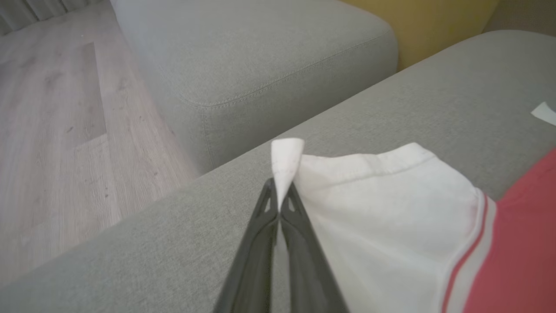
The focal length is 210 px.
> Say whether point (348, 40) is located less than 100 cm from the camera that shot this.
yes
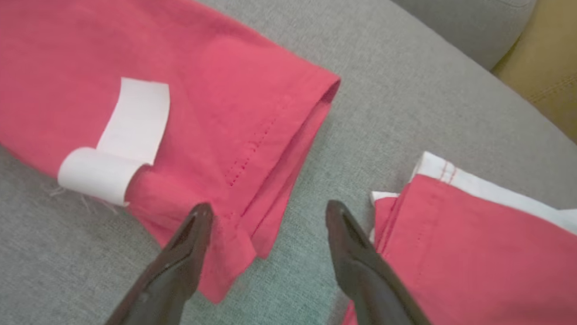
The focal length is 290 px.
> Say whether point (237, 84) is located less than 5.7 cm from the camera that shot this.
no
